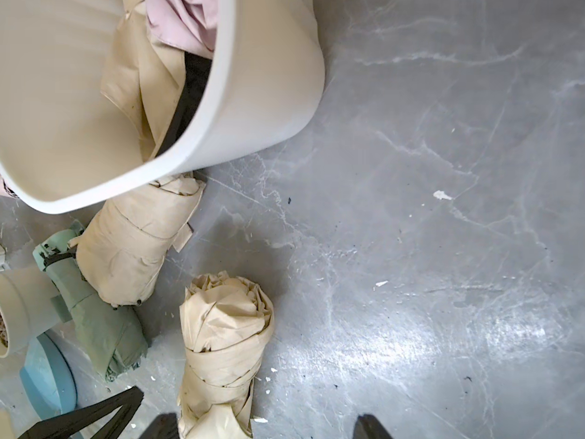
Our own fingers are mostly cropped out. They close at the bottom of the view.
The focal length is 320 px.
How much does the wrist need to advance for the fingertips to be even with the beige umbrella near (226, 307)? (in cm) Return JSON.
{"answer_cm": 11.9}
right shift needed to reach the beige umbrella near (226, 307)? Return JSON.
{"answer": false}
